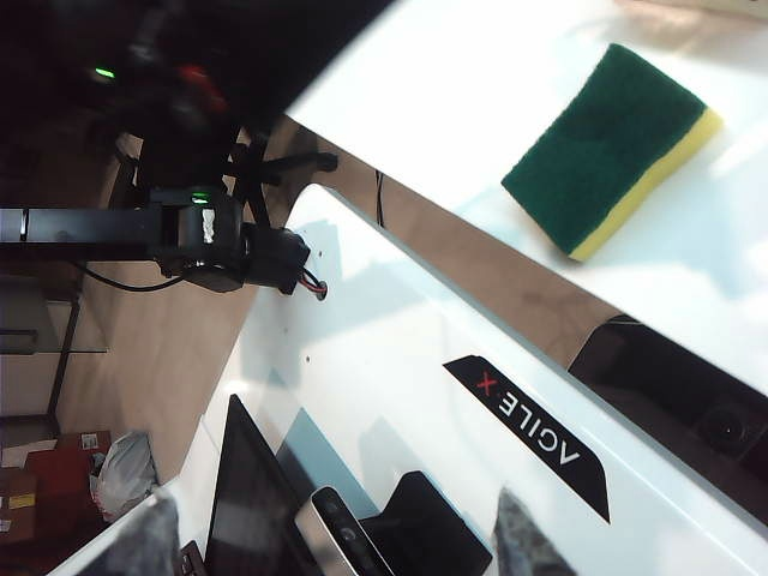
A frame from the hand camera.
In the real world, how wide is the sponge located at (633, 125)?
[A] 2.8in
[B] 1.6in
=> A
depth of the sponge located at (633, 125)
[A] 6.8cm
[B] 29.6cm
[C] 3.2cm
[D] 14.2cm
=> B
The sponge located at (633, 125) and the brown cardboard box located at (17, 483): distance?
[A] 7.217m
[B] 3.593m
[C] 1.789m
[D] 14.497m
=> B
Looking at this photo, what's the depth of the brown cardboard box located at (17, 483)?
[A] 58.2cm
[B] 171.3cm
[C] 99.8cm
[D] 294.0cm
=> D
